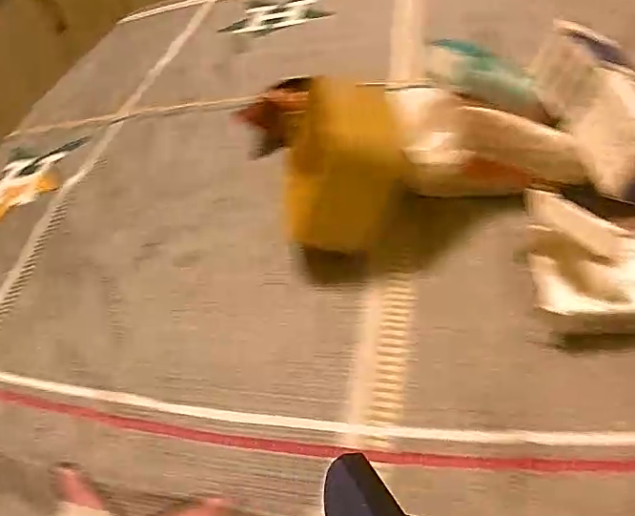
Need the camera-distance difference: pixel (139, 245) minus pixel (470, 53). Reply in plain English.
Relative to pixel (470, 53), pixel (139, 245) is further back by 4.3 centimeters.
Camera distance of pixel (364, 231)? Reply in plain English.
In camera coordinates, pixel (364, 231) has a depth of 23.9 centimeters.
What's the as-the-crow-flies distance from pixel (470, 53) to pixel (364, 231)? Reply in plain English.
Measured in 3D, the distance from pixel (470, 53) to pixel (364, 231) is 9.9 centimeters.
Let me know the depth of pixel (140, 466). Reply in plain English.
Pixel (140, 466) appears at a camera distance of 19.8 centimeters.
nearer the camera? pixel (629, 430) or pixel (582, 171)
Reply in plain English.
Of pixel (629, 430) and pixel (582, 171), nearest the camera position is pixel (629, 430).
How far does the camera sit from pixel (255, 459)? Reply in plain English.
The camera sees pixel (255, 459) at a depth of 19.4 centimeters.
